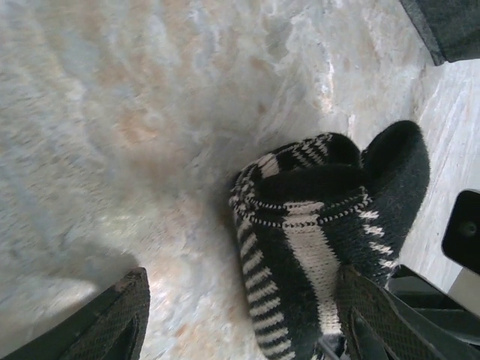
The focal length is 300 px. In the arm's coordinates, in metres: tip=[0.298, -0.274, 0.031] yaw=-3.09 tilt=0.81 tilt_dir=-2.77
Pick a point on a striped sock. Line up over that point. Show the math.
Striped sock: at (315, 217)
Going straight down, the gripper lands at: (197, 256)
Error right in the picture: about 0.014 m
Error up in the picture: about 0.022 m
Picture right, in the arm's axes = (cos(yaw), sin(yaw)) = (cos(-3.09), sin(-3.09)) = (-0.999, -0.052)
Picture up, in the arm's axes = (-sin(yaw), cos(yaw)) = (0.052, -0.999)
Move = error right * picture right + error up * picture up = 0.014 * (-0.999, -0.052) + 0.022 * (0.052, -0.999) = (-0.013, -0.023) m
Goal = tip + move = (0.298, -0.274) + (-0.013, -0.023) = (0.285, -0.297) m
Length of the move = sqrt((-0.013)^2 + (-0.023)^2) = 0.026 m
Lined up already (within 0.02 m)? 0.026 >= 0.02, so no
